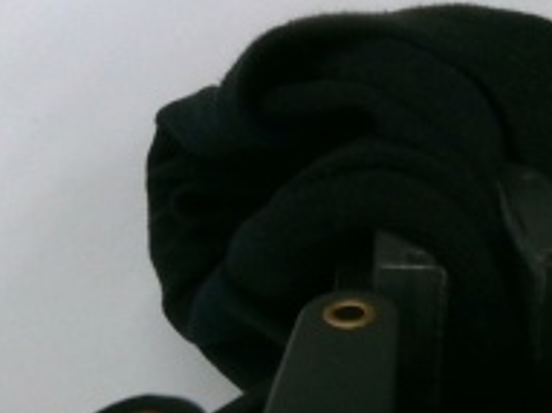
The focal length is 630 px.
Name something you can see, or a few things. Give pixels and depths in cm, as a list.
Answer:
- black fleece garment (403, 154): 9.6 cm

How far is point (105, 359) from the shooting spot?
0.27m

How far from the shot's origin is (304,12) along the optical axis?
314mm

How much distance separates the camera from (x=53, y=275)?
11.38 inches

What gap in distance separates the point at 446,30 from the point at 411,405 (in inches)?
2.90

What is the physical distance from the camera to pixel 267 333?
0.376 ft

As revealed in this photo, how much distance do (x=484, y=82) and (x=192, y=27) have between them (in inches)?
8.96

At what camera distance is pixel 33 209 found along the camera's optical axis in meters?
0.30

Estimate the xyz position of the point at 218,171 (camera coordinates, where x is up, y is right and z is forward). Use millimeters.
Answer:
(8, -12, 145)

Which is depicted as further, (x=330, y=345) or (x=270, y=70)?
(x=270, y=70)

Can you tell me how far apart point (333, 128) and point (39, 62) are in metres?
0.25

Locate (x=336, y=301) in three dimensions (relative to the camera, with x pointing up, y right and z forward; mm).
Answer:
(-11, 7, 75)

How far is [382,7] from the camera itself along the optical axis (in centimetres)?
30.6

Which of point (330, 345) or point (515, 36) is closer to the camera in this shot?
point (330, 345)

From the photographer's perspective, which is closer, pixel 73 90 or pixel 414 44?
pixel 414 44

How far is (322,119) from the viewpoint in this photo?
4.49 inches

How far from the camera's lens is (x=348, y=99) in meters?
0.11

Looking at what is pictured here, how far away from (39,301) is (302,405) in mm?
249
